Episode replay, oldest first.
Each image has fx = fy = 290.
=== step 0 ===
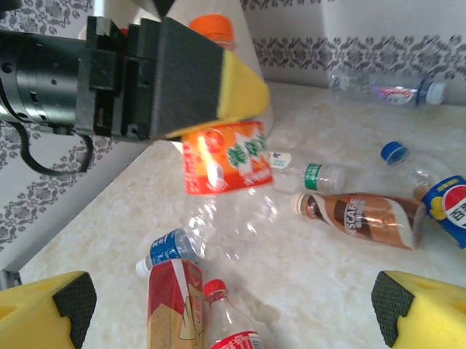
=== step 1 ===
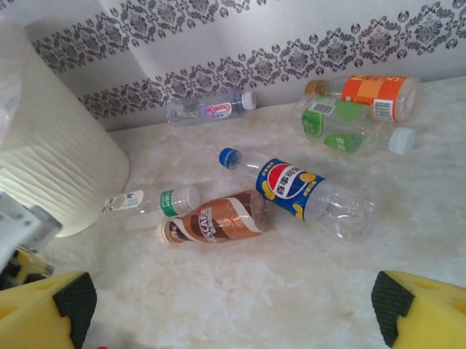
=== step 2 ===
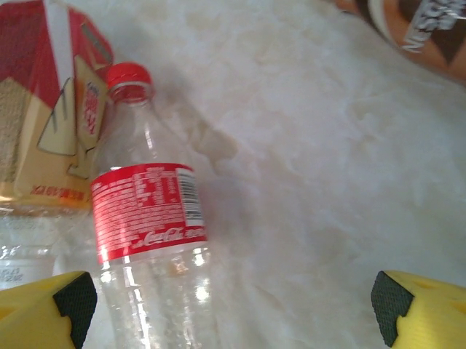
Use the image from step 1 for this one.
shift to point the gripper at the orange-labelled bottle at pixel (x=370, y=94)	7.2 inches right; 0.3 inches up
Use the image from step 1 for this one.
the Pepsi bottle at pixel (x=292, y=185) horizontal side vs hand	Right
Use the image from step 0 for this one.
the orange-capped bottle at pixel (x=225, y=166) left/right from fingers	0.2 inches left
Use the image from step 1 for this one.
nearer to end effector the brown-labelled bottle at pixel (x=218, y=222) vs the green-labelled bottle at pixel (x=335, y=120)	The brown-labelled bottle
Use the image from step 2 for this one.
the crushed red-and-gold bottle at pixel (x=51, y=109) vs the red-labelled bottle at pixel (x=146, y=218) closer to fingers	The red-labelled bottle
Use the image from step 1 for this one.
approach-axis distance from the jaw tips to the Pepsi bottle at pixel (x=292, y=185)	9.0 inches
